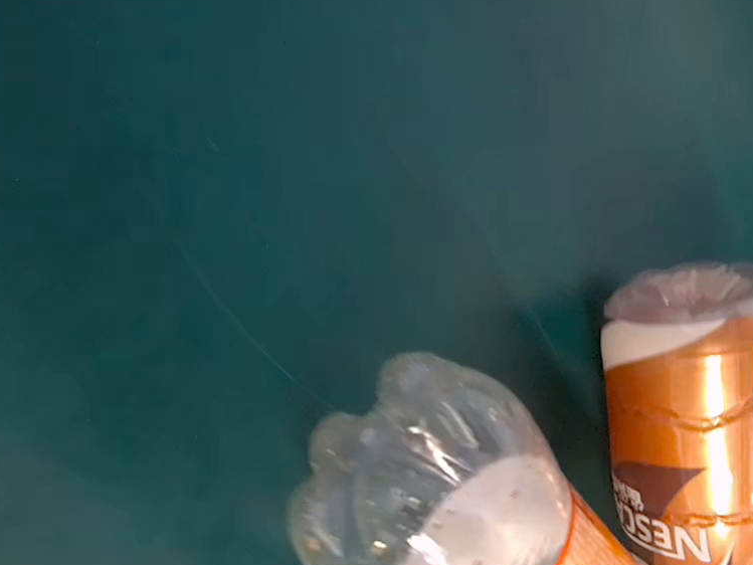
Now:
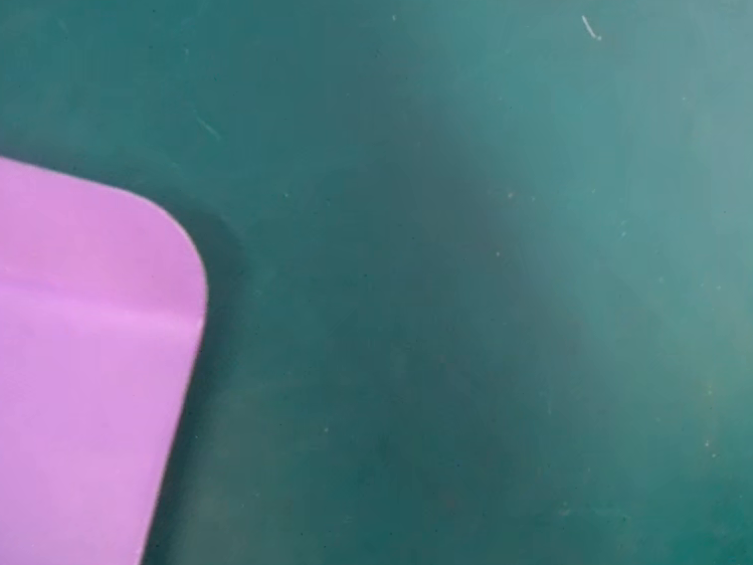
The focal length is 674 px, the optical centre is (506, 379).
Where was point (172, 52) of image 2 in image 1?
out of view
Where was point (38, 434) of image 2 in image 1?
out of view
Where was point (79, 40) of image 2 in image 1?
out of view
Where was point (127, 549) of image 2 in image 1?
out of view
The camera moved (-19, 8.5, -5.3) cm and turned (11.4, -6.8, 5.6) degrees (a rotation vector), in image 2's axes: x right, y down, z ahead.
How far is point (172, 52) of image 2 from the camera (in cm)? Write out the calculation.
Match in image 1: out of view, so can't triangulate
Depth ~ 12.8 cm
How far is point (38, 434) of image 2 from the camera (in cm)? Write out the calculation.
Match in image 1: out of view, so can't triangulate
Depth ~ 10.9 cm
